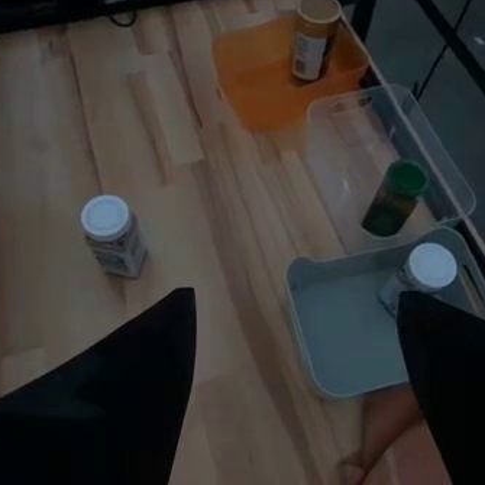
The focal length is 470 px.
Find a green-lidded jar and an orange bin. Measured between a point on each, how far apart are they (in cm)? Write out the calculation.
Green-lidded jar: at (403, 187), depth ≈ 48.0 cm
Orange bin: at (271, 102), depth ≈ 65.5 cm
Offset across the image ≈ 18.6 cm
Depth offset = 65.5 - 48.0 = 17.5 cm
Straight-line distance = sqrt(offset across the image^2 + depth offset^2) = sqrt(18.6^2 + 17.5^2) = 25.5 cm
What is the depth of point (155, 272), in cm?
53.8
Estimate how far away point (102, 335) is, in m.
0.501
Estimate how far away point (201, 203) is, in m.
0.584
